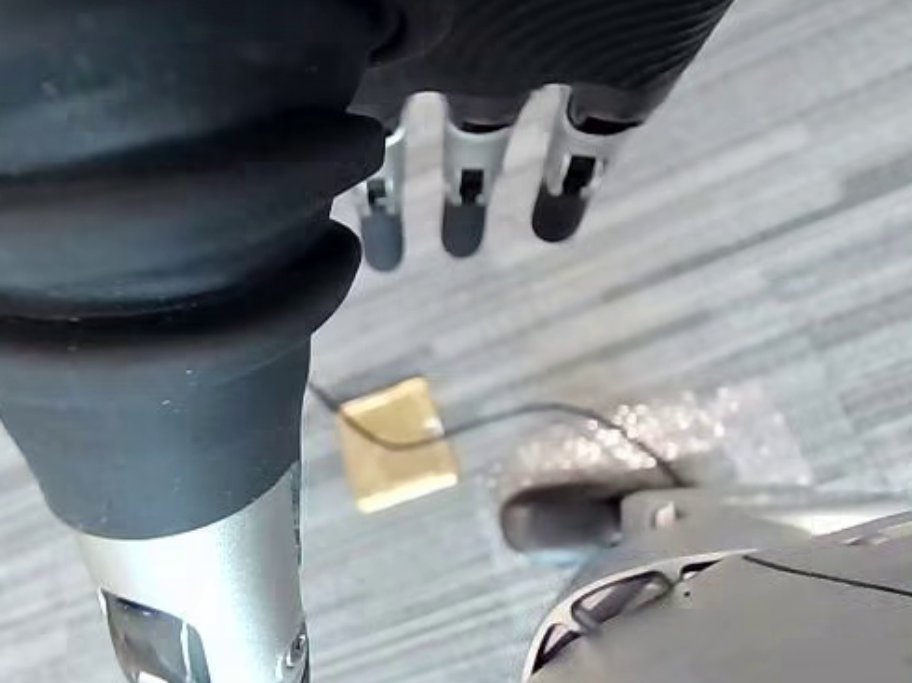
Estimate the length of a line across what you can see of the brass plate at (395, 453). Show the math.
Real size ≈ 12.0 cm
Edges: (374, 393), (412, 500)
Size in pixels = √((412 − 374)² + (500 − 393)²) = 114 px
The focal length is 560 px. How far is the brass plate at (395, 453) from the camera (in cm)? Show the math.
Distance = focal length × real size / size in pixels = 560 × 12.0 / 114 = 58.9 cm
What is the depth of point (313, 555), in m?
0.610
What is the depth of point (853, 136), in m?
0.590
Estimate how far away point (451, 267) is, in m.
0.639
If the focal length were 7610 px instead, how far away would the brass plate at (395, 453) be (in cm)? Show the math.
Distance = focal length × real size / size in pixels = 7610 × 12.0 / 114 = 801.1 cm
